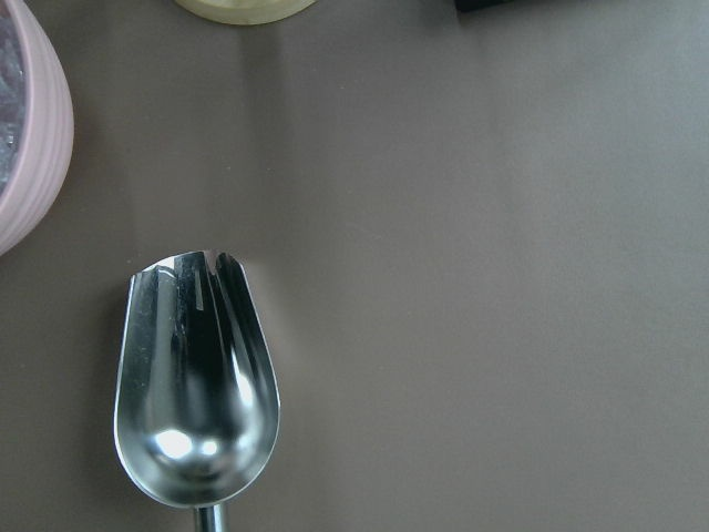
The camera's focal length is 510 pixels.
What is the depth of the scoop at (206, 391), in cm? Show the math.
Actual size ≈ 9.4 cm
Opposite edges: (115, 391), (278, 391)
Size in the image = 278 - 115 = 163 px
Depth = focal length * actual size / size in the image = 510 * 9.4 / 163 = 29.4 cm
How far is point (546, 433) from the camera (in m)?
0.32
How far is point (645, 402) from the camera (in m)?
0.32
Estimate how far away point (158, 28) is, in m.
0.33
